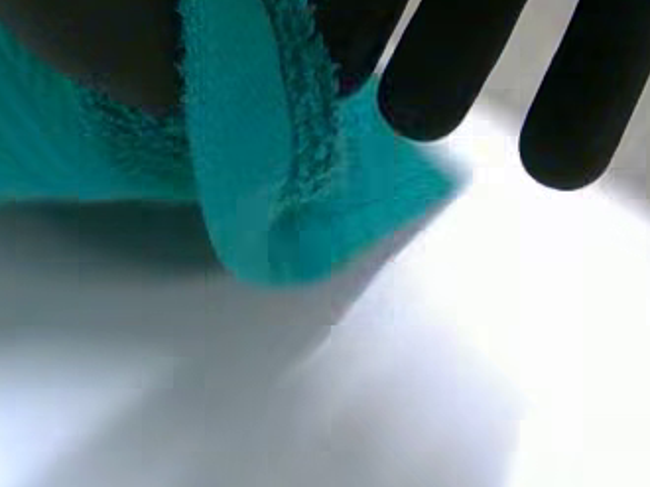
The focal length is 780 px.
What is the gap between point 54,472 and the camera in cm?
17.5

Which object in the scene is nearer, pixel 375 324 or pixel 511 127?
pixel 375 324

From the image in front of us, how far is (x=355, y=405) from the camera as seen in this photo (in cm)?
23.5

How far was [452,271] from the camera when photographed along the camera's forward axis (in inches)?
13.10

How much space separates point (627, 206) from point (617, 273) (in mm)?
126

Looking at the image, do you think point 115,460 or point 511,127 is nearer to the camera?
point 115,460

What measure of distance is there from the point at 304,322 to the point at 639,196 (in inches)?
14.74

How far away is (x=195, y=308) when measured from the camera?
0.239 metres

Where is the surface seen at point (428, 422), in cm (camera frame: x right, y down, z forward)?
(3.1, 5.4, 24.2)

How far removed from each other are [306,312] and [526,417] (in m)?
0.082

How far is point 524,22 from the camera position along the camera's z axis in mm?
544

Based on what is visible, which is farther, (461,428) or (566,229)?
(566,229)

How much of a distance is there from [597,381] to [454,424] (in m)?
0.089

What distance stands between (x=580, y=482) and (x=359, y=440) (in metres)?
0.078

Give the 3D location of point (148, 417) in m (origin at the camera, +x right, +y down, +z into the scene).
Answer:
(-0.044, 0.043, 0.199)

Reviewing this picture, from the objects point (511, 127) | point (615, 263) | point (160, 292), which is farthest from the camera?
point (511, 127)

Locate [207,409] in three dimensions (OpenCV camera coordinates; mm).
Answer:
(-31, 43, 209)

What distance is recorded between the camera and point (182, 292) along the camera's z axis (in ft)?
0.793

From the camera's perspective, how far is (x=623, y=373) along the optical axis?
0.323 metres

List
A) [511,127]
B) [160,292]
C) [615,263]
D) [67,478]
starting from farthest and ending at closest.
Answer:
[511,127]
[615,263]
[160,292]
[67,478]

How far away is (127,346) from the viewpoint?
0.215 metres

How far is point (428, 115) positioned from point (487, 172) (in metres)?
0.327

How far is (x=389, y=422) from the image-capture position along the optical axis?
0.235 meters
